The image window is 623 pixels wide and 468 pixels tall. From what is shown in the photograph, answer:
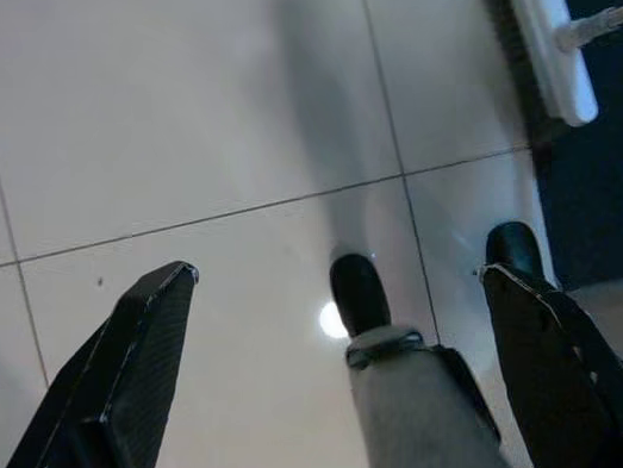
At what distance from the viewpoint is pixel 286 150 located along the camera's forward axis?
0.660 metres

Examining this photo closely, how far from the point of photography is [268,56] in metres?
0.652

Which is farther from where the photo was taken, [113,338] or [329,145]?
[329,145]

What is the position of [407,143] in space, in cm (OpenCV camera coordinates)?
(13.0, -12.3, 65.3)

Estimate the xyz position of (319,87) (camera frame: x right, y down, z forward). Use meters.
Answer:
(0.010, -0.200, 0.652)

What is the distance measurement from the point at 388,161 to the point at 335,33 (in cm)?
18.8

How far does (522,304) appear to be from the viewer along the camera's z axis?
96mm

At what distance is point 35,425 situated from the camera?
2.67 inches

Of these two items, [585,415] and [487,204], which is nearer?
[585,415]

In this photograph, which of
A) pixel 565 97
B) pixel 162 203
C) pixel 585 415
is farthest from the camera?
pixel 162 203

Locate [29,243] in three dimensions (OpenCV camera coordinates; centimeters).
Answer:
(-39.7, 1.3, 67.0)

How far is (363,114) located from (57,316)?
1.674ft

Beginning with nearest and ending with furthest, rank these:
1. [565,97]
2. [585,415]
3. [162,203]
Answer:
[585,415] → [565,97] → [162,203]

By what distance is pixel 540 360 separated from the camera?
86 mm

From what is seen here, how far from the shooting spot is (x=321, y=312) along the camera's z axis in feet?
2.209

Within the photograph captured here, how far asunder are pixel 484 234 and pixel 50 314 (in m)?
0.613

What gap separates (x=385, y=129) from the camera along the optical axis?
65.3cm

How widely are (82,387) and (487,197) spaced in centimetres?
64.7

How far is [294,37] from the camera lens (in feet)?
2.129

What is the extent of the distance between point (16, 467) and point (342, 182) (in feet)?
2.001

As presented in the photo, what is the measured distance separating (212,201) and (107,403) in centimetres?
60.9

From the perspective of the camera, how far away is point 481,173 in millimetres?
651

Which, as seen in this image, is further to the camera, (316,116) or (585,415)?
(316,116)
